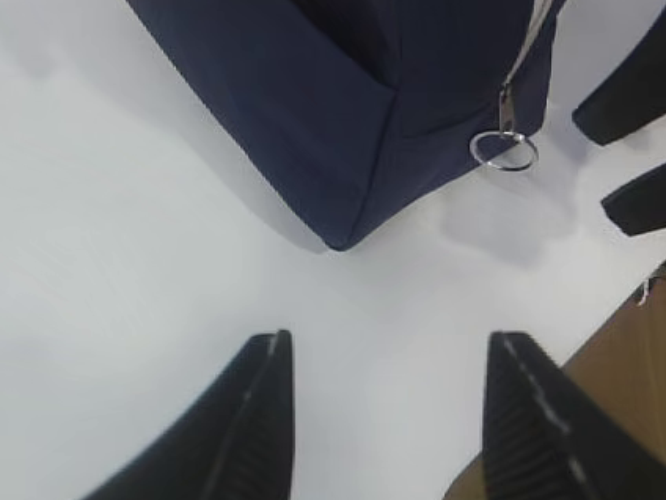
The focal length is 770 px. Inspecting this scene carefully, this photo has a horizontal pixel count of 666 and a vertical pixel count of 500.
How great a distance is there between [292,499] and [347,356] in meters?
0.064

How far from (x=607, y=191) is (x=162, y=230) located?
226 mm

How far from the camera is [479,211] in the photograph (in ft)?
1.271

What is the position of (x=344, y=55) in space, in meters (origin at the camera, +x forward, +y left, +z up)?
(0.272, -0.004, 0.069)

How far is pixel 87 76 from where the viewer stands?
0.431 metres

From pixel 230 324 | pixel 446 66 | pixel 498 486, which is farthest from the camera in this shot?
pixel 230 324

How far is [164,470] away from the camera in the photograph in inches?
3.23

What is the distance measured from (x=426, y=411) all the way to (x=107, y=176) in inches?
7.81

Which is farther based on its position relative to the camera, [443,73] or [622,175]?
[622,175]

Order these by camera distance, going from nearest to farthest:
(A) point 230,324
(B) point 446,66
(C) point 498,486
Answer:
(C) point 498,486
(B) point 446,66
(A) point 230,324

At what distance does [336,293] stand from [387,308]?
0.082ft

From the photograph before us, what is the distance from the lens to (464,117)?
0.301 m

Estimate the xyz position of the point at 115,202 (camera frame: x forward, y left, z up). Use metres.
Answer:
(0.396, 0.109, 0.025)

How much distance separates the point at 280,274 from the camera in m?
0.376

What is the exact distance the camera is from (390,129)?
287mm

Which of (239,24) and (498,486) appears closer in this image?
(498,486)

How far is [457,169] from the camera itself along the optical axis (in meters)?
0.367

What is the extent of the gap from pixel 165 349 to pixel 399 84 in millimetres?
172

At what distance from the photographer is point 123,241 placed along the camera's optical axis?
1.266 ft

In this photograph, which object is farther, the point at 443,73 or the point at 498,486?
the point at 443,73

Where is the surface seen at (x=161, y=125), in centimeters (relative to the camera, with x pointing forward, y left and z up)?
(41.6, 9.2, 6.7)

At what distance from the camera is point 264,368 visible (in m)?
0.103

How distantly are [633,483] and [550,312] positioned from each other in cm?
29.4
